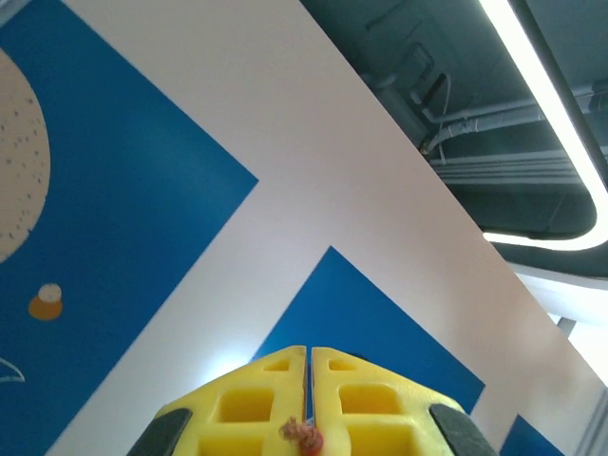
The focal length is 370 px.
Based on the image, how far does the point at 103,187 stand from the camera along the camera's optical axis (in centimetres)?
34.8

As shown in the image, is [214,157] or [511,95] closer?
[214,157]

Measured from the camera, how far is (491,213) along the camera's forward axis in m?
2.803

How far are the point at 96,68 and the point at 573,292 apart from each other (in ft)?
10.564

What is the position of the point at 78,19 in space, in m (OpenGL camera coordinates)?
(-0.199, 0.183, -0.326)

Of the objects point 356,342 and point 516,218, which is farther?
point 516,218

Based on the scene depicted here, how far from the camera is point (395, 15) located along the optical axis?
1.922 m

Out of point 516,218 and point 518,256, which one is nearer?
point 516,218

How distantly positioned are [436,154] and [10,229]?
2.698 m

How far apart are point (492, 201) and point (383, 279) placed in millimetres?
2684

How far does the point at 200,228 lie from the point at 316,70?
0.747 ft

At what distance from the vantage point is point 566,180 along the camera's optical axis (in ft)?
7.224

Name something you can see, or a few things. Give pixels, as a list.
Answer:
- red cable (304,435)

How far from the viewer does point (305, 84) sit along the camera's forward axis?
1.422 ft

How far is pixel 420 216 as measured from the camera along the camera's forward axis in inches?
21.07

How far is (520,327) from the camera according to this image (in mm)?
672

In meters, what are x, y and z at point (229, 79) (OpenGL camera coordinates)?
(-0.079, 0.156, -0.392)

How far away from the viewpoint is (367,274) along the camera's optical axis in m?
0.500
